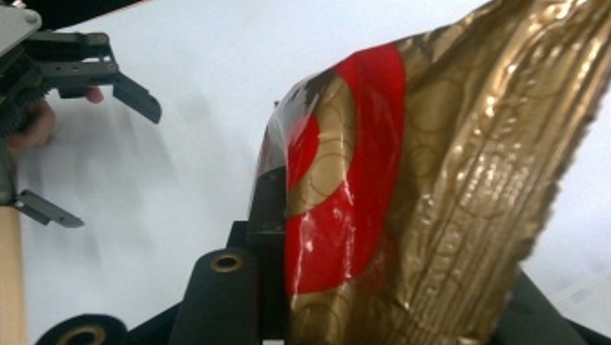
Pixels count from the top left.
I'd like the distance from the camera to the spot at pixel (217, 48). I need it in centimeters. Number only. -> 39.2
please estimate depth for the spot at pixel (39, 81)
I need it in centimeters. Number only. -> 25.5
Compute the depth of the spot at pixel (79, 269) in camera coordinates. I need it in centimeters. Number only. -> 28.5
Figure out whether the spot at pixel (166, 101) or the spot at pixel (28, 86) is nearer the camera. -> spot at pixel (28, 86)
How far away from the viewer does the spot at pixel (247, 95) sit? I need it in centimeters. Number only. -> 35.7
